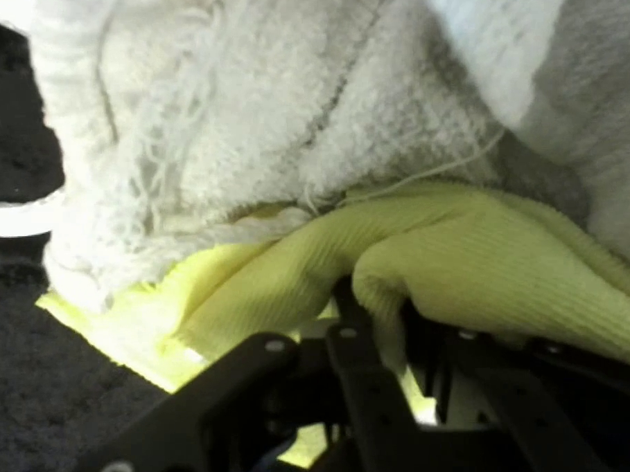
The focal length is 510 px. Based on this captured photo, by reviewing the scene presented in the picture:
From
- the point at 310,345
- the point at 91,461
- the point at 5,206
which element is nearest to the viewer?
the point at 91,461

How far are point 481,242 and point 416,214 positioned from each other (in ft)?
0.064

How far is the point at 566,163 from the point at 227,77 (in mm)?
96

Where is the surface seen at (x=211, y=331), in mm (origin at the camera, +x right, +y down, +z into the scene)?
(-30, 27, 144)

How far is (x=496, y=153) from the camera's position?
0.150 metres

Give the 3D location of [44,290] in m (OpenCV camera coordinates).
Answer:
(-0.122, 0.025, 0.223)

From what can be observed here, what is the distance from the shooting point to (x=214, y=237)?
153 millimetres

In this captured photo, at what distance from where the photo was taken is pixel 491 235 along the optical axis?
5.06 inches

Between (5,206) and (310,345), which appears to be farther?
(5,206)

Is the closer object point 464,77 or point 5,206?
point 464,77

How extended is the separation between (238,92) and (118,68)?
0.111 ft

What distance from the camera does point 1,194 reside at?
205mm

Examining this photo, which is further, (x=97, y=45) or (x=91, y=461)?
(x=97, y=45)

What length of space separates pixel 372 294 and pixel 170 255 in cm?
6.2

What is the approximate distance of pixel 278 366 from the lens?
11.3 centimetres

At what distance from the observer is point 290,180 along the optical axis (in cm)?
15.2

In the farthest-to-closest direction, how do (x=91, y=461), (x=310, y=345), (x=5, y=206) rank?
1. (x=5, y=206)
2. (x=310, y=345)
3. (x=91, y=461)

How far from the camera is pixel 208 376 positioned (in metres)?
0.107

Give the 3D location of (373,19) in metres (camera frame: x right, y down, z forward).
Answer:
(0.015, -0.056, 0.133)

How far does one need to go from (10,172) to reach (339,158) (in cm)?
14.3

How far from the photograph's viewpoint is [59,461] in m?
0.262

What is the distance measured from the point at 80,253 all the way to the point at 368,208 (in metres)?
0.087

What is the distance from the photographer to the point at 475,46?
13.1cm
